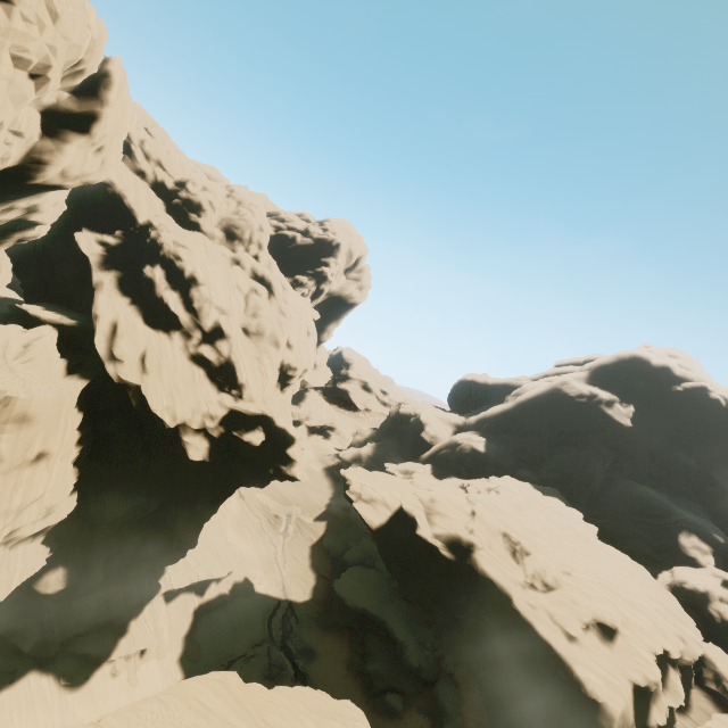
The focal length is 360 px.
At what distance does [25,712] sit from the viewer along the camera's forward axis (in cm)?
2306

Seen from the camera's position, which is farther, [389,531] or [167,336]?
[389,531]

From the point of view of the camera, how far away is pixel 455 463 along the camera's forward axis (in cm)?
6309

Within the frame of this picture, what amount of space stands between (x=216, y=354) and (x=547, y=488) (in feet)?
161

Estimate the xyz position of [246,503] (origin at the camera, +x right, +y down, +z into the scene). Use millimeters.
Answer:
(-18608, 22024, 57531)

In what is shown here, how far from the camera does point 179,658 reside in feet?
107

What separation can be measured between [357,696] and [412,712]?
211 inches

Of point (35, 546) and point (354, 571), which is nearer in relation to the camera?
point (35, 546)

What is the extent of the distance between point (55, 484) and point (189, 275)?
21144mm

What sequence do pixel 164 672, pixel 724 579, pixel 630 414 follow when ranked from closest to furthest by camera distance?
pixel 164 672
pixel 724 579
pixel 630 414

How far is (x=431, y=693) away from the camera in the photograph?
34438mm

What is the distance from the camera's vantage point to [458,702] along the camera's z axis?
107 ft

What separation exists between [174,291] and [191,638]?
1309 inches

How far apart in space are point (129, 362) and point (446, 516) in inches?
1326

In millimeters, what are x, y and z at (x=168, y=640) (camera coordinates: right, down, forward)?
(-17887, 25396, 33375)

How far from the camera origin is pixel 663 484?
59188 millimetres

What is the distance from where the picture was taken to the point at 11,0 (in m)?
16.7

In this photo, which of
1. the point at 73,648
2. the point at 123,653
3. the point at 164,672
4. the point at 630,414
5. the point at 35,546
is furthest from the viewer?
the point at 630,414

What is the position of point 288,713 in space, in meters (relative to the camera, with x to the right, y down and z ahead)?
(-4.24, 19.61, 20.41)

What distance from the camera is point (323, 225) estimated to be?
66.3 meters

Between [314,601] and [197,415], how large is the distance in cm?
3120

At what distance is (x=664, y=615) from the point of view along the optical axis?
3516cm

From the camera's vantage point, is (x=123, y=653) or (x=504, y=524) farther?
(x=504, y=524)
